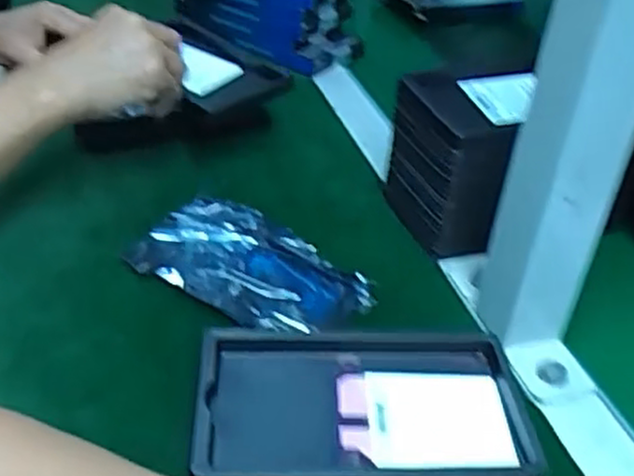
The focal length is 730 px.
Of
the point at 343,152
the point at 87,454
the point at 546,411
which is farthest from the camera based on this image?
the point at 343,152

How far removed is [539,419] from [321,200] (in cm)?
24.1

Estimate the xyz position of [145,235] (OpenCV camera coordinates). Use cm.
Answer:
(-11.8, -0.3, 49.9)

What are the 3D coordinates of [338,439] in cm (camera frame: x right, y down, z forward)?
(1.0, 9.6, 35.8)

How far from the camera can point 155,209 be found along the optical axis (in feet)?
1.753

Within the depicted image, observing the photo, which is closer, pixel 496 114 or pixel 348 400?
pixel 348 400

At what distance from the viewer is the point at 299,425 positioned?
1.196 ft

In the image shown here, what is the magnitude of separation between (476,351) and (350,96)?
421mm

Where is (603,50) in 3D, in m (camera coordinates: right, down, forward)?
(0.140, -0.092, 0.352)

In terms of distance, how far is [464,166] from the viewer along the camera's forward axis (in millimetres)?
468

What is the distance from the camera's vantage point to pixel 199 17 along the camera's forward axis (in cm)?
80.2

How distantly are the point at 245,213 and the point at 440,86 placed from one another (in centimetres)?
17.1

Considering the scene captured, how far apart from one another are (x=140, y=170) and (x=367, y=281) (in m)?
0.220

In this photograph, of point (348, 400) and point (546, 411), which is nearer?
point (348, 400)

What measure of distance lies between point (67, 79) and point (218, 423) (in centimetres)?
26.8

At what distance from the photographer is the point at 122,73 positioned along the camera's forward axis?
49.8 centimetres

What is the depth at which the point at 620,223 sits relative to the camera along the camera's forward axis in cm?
56.7

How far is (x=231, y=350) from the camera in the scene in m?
0.392

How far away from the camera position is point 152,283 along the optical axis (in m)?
0.463

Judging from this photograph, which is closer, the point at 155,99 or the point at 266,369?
the point at 266,369

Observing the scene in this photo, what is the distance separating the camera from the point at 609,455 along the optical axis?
1.300 ft

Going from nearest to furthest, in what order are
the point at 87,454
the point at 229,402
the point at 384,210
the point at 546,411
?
1. the point at 87,454
2. the point at 229,402
3. the point at 546,411
4. the point at 384,210

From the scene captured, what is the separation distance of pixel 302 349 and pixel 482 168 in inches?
6.62
